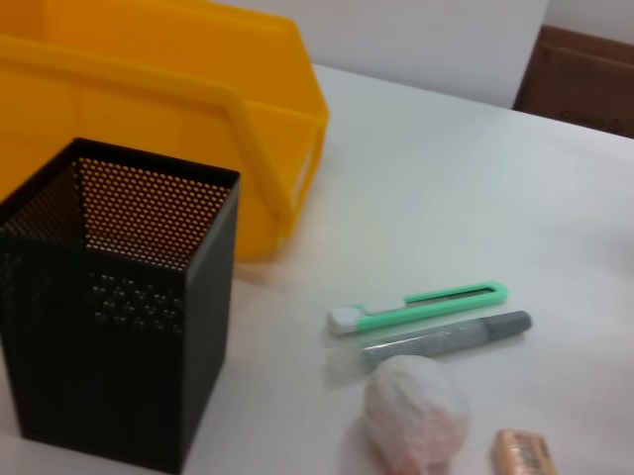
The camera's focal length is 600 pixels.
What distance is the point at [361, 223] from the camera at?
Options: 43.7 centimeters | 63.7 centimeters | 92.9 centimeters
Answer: 43.7 centimeters
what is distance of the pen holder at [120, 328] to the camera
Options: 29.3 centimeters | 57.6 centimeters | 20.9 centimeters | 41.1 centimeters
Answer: 20.9 centimeters
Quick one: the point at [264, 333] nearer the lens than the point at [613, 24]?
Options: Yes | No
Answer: Yes
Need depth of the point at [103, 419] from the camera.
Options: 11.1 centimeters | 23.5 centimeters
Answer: 23.5 centimeters
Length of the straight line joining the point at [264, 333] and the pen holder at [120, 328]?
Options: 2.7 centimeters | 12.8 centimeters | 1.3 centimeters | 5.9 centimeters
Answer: 12.8 centimeters
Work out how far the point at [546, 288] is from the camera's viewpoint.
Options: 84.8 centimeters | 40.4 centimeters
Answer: 40.4 centimeters
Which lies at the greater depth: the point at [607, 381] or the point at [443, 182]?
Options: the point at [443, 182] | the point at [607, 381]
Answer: the point at [443, 182]
